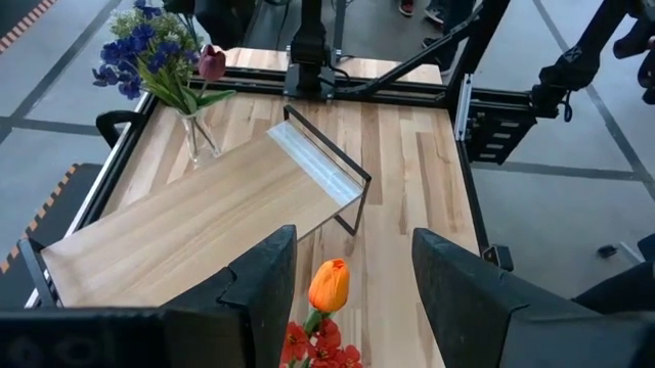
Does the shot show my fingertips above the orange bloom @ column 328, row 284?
Yes.
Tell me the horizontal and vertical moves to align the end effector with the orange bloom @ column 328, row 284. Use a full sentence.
The in-plane displacement between the gripper axis and the orange bloom @ column 328, row 284 amounts to 1.2 cm left and 11.1 cm down.
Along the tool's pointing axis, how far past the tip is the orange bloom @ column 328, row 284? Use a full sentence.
Projected onto the approach axis, the distance from the fingertips to the orange bloom @ column 328, row 284 comes to 12.9 cm.
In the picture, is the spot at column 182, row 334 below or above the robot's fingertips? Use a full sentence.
In the picture, the spot at column 182, row 334 is below the robot's fingertips.
